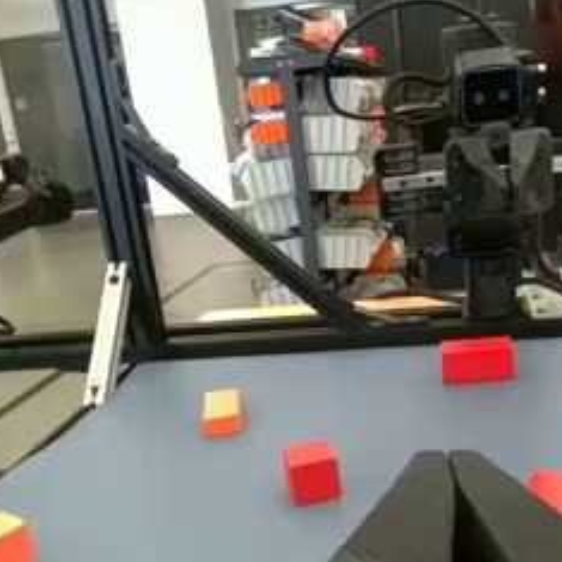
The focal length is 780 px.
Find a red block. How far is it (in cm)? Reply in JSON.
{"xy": [474, 357], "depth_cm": 63.7}
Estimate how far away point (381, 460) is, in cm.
52.6
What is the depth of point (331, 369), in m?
0.702
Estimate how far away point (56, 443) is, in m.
0.604
